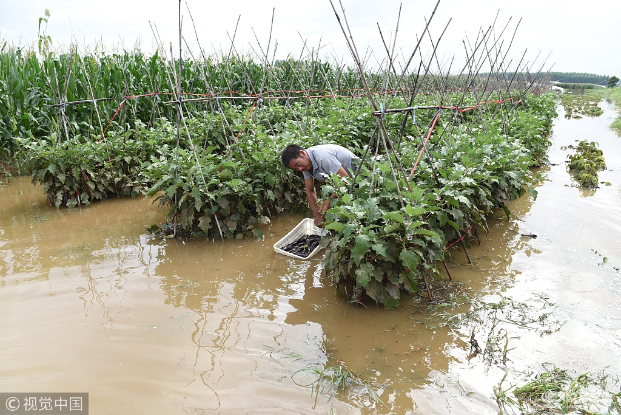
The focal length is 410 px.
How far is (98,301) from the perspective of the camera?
12.6 ft

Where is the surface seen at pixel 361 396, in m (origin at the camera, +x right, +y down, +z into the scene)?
(0.33, 1.21, 2.65)

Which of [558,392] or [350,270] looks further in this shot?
[350,270]

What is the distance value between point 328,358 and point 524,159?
3.57 meters

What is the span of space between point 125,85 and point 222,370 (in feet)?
23.0

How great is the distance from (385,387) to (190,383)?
4.25 feet

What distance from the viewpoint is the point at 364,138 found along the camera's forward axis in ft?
26.3

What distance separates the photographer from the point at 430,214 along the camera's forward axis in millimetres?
3844

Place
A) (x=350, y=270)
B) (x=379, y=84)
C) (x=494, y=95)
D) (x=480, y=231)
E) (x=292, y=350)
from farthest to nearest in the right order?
(x=379, y=84) > (x=494, y=95) > (x=480, y=231) > (x=350, y=270) > (x=292, y=350)

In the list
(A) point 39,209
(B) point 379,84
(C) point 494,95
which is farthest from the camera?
(B) point 379,84

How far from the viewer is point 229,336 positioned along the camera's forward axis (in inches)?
131

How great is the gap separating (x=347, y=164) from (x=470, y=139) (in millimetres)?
1777

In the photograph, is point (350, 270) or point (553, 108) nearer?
point (350, 270)

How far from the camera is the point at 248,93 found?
11.9 metres

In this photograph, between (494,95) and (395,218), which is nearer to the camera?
(395,218)

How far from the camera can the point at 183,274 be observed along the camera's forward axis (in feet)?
14.6

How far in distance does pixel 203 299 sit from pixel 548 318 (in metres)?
3.04

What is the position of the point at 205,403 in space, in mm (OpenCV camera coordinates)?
(-661, 1230, 2600)

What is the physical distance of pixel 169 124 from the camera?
23.5 feet

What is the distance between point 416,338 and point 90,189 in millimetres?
5912

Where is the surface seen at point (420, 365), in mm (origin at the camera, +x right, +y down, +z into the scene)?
(781, 1118, 2936)

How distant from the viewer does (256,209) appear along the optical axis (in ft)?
17.8

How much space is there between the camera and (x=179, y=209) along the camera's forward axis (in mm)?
5488
